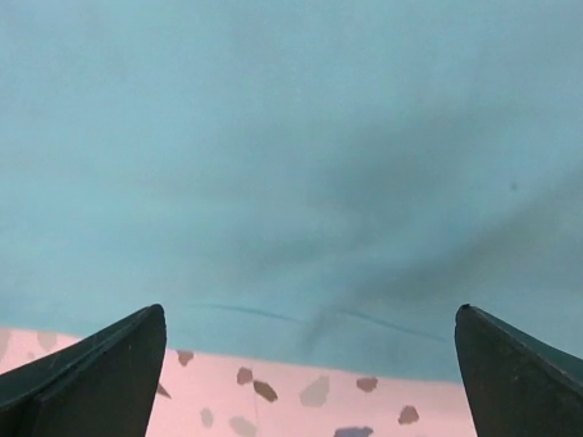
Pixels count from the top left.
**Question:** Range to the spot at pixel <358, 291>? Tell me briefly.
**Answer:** The spot at pixel <358, 291> sits 8.6 inches from the camera.

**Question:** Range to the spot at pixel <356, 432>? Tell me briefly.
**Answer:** The spot at pixel <356, 432> sits 9.3 inches from the camera.

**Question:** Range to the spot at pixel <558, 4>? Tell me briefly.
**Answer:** The spot at pixel <558, 4> sits 6.9 inches from the camera.

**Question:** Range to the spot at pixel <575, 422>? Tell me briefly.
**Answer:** The spot at pixel <575, 422> sits 3.0 inches from the camera.

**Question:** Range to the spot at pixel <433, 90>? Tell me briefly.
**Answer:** The spot at pixel <433, 90> sits 7.6 inches from the camera.

